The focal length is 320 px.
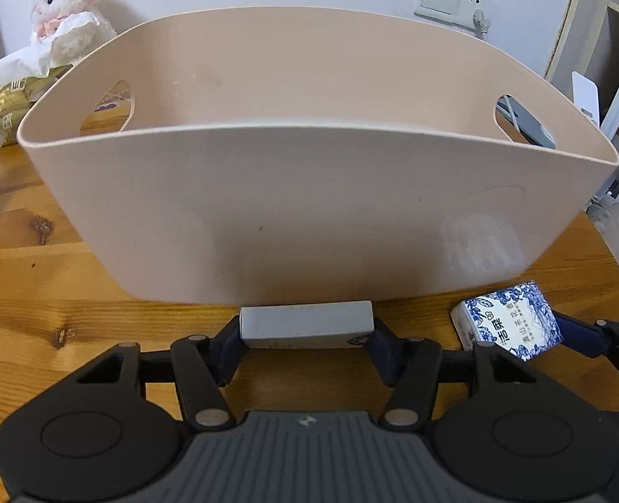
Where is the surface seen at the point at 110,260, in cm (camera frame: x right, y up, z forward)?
(-9.0, -0.5, 12.6)

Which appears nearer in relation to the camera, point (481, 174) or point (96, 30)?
point (481, 174)

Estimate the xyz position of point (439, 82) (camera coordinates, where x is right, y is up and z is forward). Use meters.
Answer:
(0.120, 0.154, 0.248)

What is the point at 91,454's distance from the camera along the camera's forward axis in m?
0.04

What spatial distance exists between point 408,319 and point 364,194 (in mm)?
103

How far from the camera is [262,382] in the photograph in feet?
0.49

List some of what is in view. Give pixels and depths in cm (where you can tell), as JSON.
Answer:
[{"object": "long grey box", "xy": [307, 323], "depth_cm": 13.1}, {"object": "white plush lamb", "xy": [70, 12]}, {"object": "large beige bin", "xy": [264, 207], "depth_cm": 10.0}, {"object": "tissue pack", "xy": [508, 319], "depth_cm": 15.3}, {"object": "wooden table", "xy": [26, 310]}, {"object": "gold packet", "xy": [9, 112]}]

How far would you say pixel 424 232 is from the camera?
119mm

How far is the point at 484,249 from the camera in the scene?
13.6 cm

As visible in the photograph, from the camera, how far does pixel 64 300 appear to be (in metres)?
0.16

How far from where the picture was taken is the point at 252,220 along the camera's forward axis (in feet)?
0.34

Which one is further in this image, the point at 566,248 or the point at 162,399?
the point at 566,248

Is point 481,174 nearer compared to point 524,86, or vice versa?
point 481,174

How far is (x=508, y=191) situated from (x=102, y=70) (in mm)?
221

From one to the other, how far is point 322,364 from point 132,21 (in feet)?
1.89

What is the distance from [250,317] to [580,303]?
9.78 inches

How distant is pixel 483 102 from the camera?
0.23 metres

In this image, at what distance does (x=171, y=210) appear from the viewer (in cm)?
9.9
